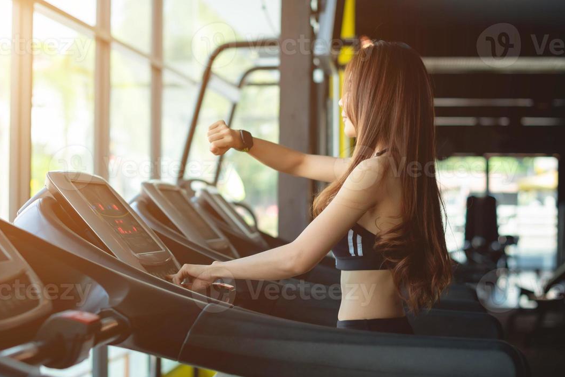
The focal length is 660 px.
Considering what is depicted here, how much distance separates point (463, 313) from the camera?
2.12 meters

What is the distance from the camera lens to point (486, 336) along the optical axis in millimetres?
2001

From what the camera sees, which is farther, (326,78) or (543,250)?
(543,250)

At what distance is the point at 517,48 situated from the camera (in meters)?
8.34

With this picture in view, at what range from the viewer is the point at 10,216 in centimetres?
342

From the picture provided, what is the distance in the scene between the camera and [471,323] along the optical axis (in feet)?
6.77

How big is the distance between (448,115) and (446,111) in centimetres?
10

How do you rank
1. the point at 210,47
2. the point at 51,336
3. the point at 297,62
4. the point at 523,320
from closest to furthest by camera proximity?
the point at 51,336
the point at 297,62
the point at 210,47
the point at 523,320

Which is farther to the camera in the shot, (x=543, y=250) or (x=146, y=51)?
(x=543, y=250)

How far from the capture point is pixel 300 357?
3.44 feet

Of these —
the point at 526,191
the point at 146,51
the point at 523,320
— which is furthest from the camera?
the point at 526,191

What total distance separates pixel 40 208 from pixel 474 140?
10270 millimetres

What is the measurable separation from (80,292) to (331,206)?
538 mm

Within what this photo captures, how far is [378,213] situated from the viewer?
1.52 m

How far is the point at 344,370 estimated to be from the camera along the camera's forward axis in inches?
40.5

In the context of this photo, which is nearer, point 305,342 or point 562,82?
point 305,342

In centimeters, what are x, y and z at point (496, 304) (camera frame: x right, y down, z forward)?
(281, 153, 891)

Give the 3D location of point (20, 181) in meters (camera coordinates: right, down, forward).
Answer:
(-1.36, -0.04, 3.40)

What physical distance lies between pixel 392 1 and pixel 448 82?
2.76 metres

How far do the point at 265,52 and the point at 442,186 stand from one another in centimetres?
232

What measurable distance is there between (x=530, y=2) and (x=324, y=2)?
4.30 m

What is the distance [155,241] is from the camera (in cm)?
169

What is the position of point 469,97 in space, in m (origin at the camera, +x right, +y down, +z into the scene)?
(2.68, -1.31, 9.68)
